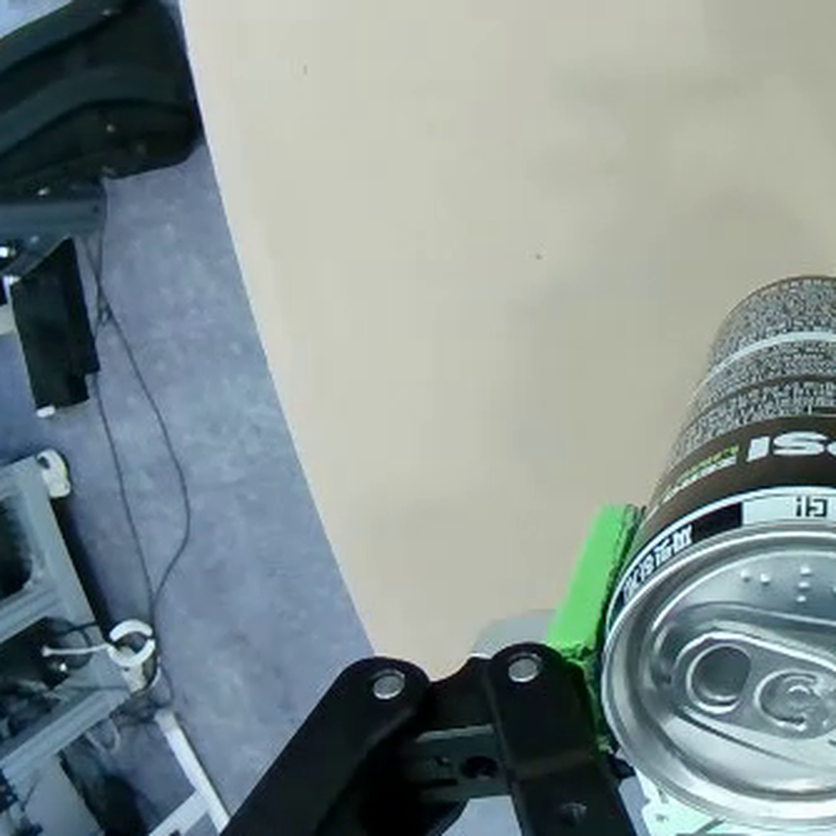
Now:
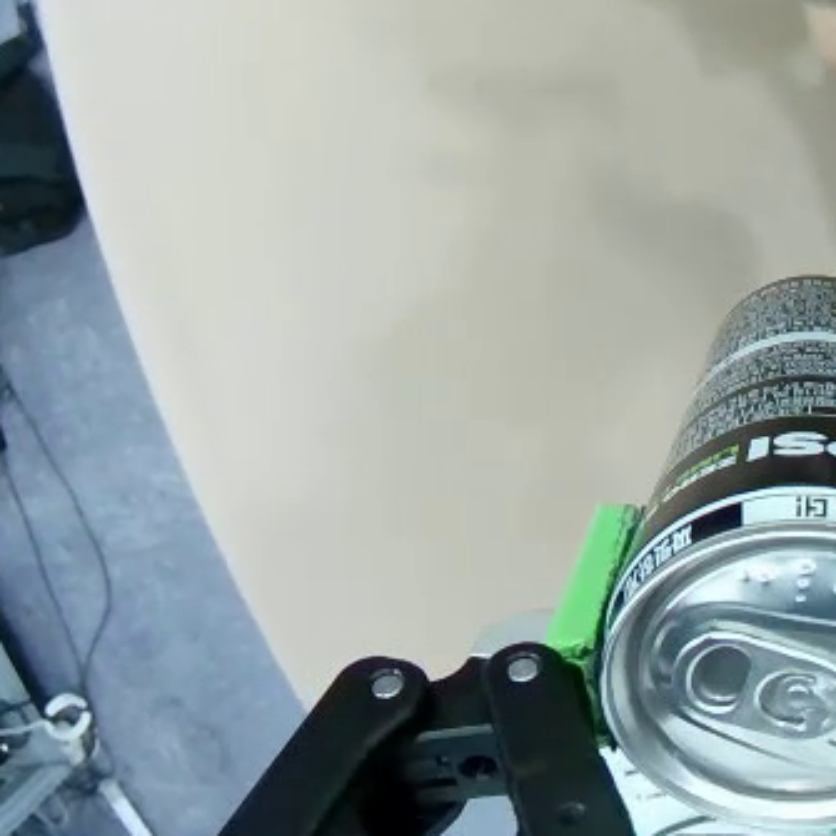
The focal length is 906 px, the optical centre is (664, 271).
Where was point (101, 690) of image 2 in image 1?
[168, 619]
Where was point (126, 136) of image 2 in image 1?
[242, 10]
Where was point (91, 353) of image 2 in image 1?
[195, 281]
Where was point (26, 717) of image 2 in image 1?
[89, 639]
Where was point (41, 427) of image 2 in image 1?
[136, 352]
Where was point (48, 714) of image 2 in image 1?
[112, 639]
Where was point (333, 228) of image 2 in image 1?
[455, 112]
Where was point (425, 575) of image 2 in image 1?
[517, 499]
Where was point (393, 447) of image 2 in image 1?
[497, 355]
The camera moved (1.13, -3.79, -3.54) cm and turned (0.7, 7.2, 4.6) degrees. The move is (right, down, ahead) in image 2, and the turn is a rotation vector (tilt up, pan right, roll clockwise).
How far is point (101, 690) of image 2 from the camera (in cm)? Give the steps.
Match in image 1: (168, 619)
Lens distortion: too large to triangulate
Estimated depth ≈ 158.1 cm
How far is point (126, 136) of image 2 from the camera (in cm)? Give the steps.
Match in image 1: (242, 10)
Lens distortion: too large to triangulate
Estimated depth ≈ 43.4 cm
